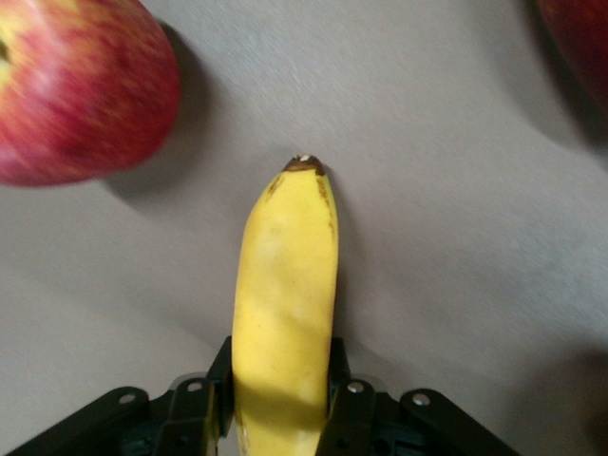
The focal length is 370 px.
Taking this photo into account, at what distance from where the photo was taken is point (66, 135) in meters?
0.101

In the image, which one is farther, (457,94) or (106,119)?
(457,94)

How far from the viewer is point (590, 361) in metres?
0.146

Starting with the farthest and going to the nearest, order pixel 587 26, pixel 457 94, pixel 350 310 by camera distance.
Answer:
pixel 350 310, pixel 457 94, pixel 587 26

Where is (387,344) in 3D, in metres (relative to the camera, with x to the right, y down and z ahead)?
(0.034, 0.048, 0.158)

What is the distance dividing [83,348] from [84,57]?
146 mm

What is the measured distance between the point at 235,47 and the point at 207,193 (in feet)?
0.196

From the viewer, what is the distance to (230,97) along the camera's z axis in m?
0.148

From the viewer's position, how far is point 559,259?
0.462 ft

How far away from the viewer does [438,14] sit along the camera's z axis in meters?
0.131

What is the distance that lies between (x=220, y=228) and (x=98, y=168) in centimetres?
5.6

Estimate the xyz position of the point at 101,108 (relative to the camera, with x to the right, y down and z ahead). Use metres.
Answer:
(-0.058, -0.035, 0.103)

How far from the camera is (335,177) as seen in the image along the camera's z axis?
148 mm

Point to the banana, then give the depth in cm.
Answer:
[286,286], 12.4 cm

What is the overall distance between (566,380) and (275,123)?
158mm

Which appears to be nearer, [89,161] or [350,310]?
[89,161]

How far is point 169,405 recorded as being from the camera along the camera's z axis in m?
0.116

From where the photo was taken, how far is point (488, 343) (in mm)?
151
